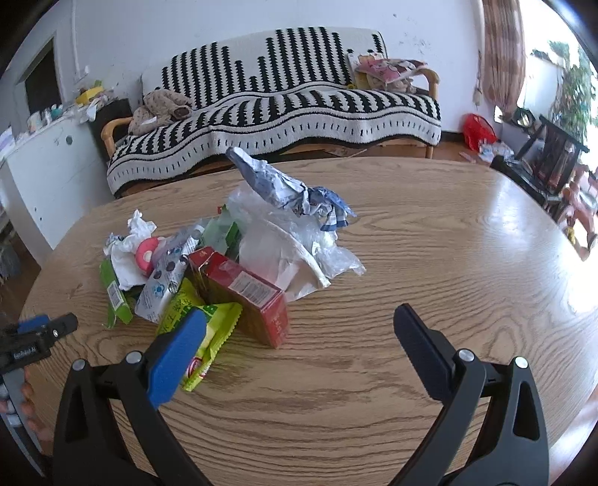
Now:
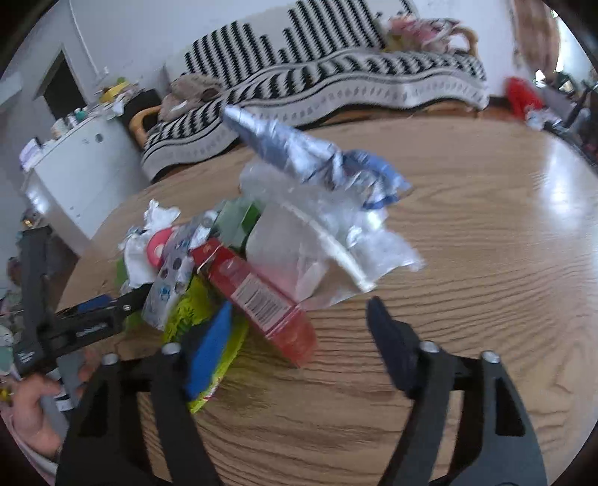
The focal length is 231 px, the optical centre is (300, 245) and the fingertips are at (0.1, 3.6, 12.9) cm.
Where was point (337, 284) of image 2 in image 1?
[303, 282]
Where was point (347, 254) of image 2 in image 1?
[313, 259]
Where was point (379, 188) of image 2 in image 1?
[334, 215]
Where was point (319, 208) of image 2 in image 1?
[291, 228]
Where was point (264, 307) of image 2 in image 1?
[256, 293]
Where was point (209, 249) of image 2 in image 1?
[205, 254]
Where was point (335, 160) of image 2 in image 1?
[305, 193]
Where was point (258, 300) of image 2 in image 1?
[251, 289]
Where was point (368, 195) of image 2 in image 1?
[326, 220]
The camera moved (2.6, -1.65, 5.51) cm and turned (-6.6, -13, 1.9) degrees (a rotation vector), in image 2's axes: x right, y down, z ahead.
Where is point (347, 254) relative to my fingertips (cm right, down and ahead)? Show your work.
Same point in image 1: (313, 259)
Lens distortion: small
Corrected for the turn = (313, 259) rotated by (6.6, 13, -1.9) degrees = (367, 231)
Parallax in y = 231 − 254 = -23 px
Pixels from centre = 231 − 245 = -14 px
Depth = (focal length × move down − pixels from centre × move ahead) / parallax = (231 × (-1.65) − (-14) × 5.51) / (-23) = (-381.15 − (-77.14)) / (-23) = -304.01 / (-23) = 13.2 cm
Right of the camera = (x − centre x) × depth / focal length = (347 − 300) × 13.2 / 231 = 2.7 cm
Down from the camera = (y − centre y) × depth / focal length = (254 − 245) × 13.2 / 231 = 0.5 cm
Offset = (right, down, depth) − fingertips = (2.7, 0.5, 13.2) − (0.1, 3.6, 12.9) = (2.6, -3.1, 0.3) cm
Between the fingers? no
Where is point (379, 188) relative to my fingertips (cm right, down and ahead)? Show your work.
Same point in image 1: (334, 215)
Lens distortion: too large to triangulate
Depth ≈ 14.1 cm
Right of the camera ≈ 5.2 cm
Down from the camera ≈ -3.8 cm
Offset = (right, down, depth) − fingertips = (5.2, -3.8, 14.1) − (0.1, 3.6, 12.9) = (5.1, -7.4, 1.2) cm
Between the fingers? no
